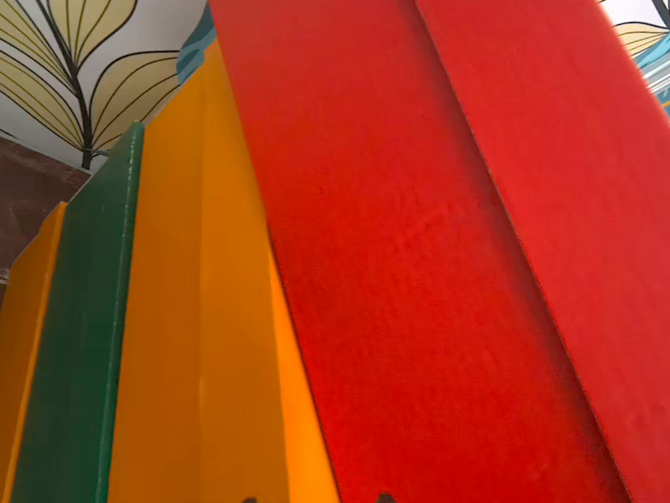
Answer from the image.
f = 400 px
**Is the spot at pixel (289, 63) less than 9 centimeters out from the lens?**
no

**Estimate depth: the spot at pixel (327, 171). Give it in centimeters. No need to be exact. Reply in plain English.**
Relative to the camera, the spot at pixel (327, 171) sits at a depth of 15 centimeters.

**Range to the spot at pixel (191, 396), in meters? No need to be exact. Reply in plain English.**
From the viewpoint of this photo, the spot at pixel (191, 396) is 0.16 meters away.

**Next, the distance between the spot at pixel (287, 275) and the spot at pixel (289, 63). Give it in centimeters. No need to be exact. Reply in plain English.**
Going straight from the spot at pixel (287, 275) to the spot at pixel (289, 63) covers 9 centimeters.

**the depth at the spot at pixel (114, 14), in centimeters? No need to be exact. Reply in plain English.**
In camera coordinates, the spot at pixel (114, 14) has a depth of 41 centimeters.

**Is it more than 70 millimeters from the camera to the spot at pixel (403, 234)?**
yes

